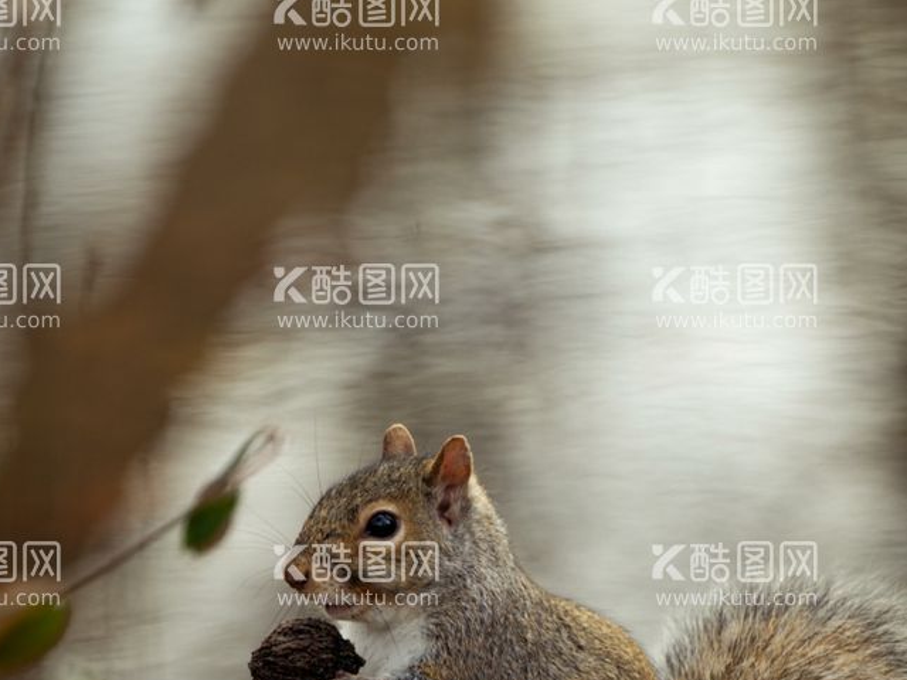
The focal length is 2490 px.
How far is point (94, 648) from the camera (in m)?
0.760
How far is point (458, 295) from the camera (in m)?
0.773
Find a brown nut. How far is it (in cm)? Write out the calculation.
Location: (301, 656)
Edges: (250, 673), (349, 642)
Apparent span = √((349 − 250)² + (673 − 642)²) = 104 px
Real span ≈ 3.1 cm
Distance from the camera = focal length × real span / apparent span = 2490 × 3.1 / 104 = 74.2 cm
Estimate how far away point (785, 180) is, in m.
0.784
